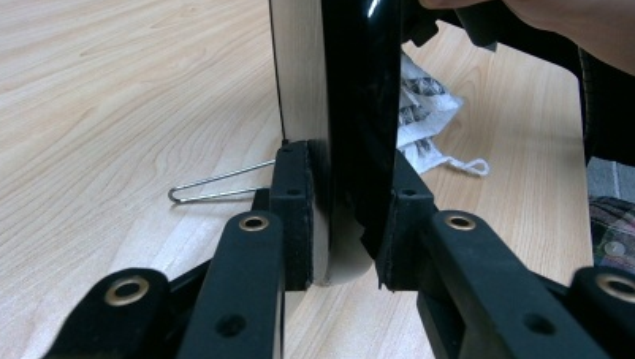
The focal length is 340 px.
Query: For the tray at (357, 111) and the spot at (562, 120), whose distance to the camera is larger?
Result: the spot at (562, 120)
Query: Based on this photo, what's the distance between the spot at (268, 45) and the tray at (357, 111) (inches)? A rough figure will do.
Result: 12 in
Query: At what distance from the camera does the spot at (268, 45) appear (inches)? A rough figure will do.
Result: 14 in
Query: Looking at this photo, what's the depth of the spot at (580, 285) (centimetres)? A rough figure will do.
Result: 6 cm
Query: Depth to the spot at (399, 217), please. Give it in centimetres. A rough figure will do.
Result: 8 cm
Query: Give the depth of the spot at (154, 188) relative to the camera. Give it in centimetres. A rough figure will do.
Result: 21 cm
